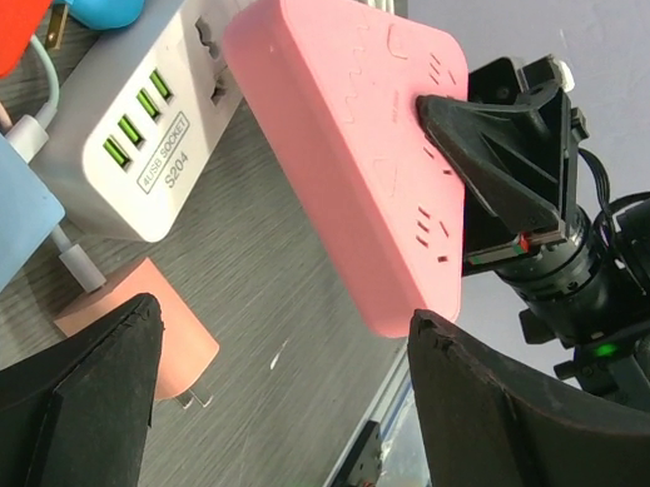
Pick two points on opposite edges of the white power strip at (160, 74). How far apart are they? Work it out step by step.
Real size ≈ 5.6 cm
Opposite edges: (99, 41), (232, 114)
Size in pixels = √((232 - 99)² + (114 - 41)²) = 152 px
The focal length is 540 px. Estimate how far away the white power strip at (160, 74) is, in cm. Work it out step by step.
Depth = focal length × real size / size in pixels = 540 × 5.6 / 152 = 19.9 cm
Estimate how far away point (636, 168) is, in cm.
51.1
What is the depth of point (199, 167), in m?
0.211
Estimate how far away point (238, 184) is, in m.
0.289
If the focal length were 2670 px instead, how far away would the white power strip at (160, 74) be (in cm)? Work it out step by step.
Depth = focal length × real size / size in pixels = 2670 × 5.6 / 152 = 98.4 cm
